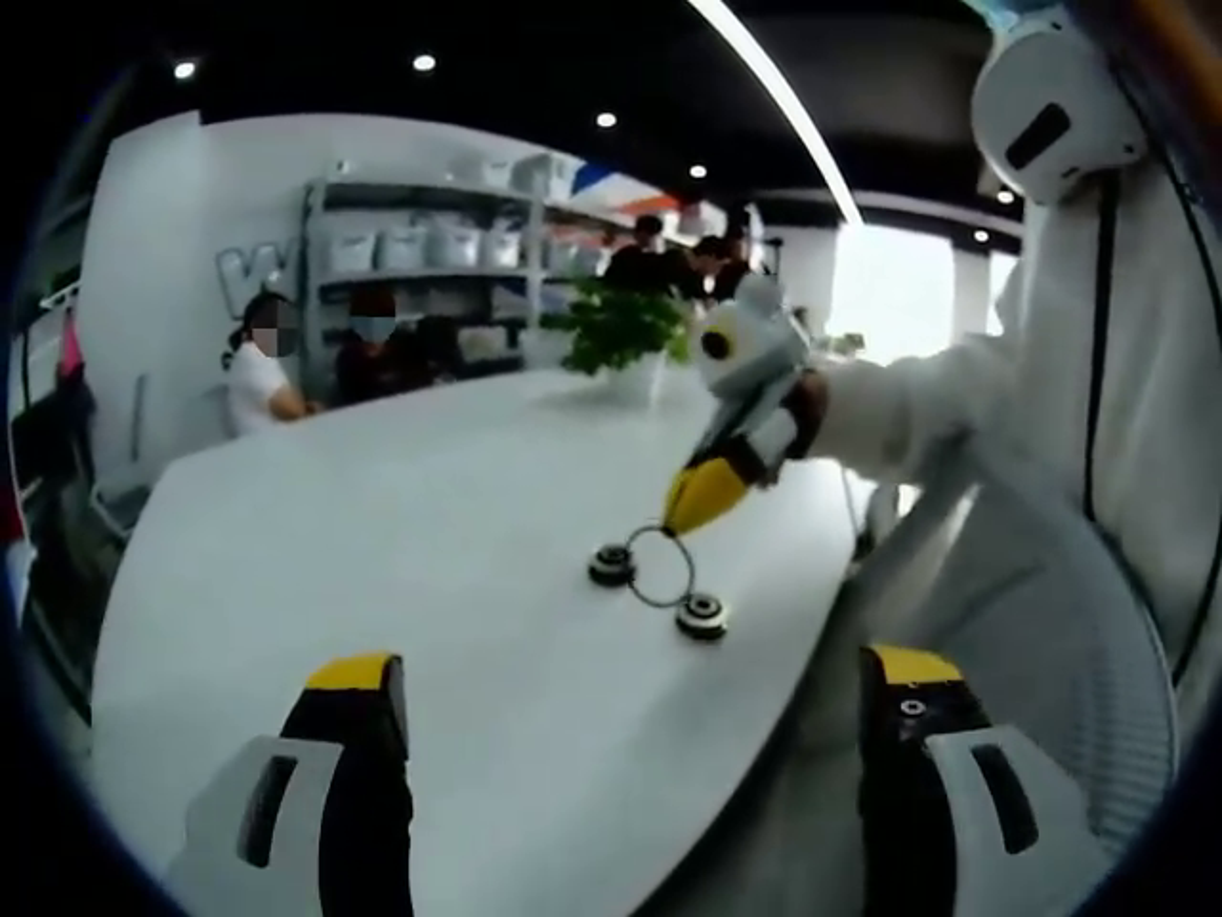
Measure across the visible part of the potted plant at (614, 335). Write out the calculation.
Real size ≈ 20.5 cm
Edges: (605, 374), (626, 290)
Apparent size = √((626 − 605)² + (374 − 290)²) = 87 px
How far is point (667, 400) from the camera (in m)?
1.041
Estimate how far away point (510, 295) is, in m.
2.808
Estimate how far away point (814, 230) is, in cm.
418.4
